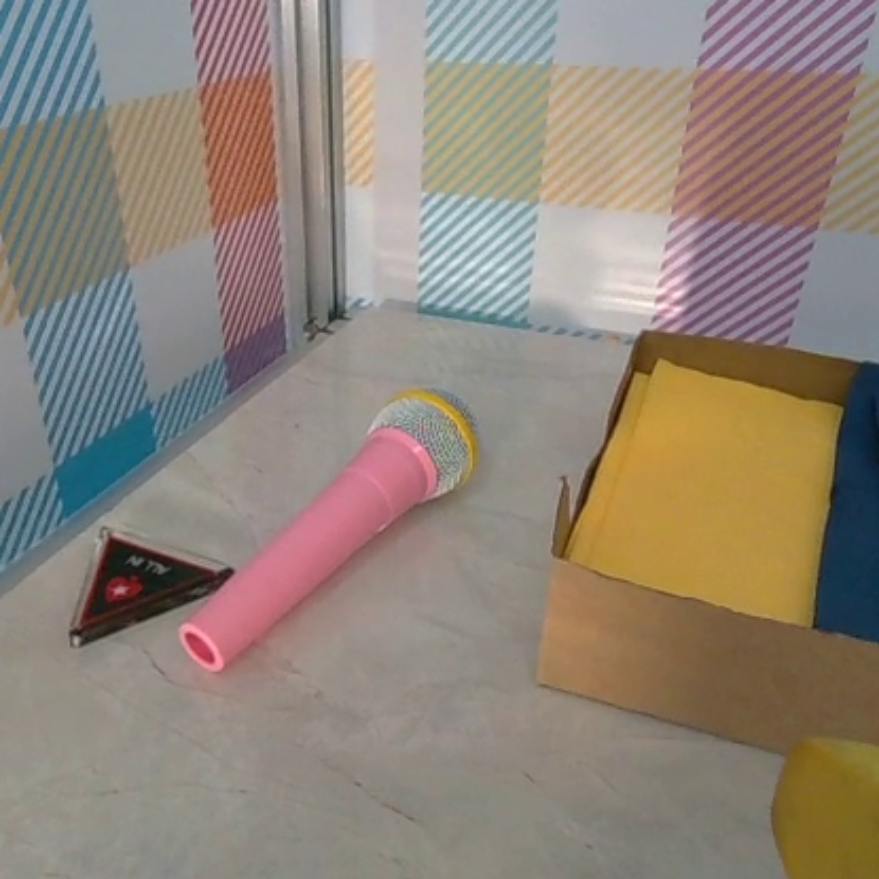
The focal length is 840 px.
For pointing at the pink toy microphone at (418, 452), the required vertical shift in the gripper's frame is down.
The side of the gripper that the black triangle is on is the left.
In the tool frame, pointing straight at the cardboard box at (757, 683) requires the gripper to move down.
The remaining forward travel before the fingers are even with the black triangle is 21.9 centimetres.
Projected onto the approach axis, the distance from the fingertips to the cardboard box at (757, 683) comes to 13.2 centimetres.
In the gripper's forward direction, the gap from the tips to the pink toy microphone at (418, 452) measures 26.4 centimetres.
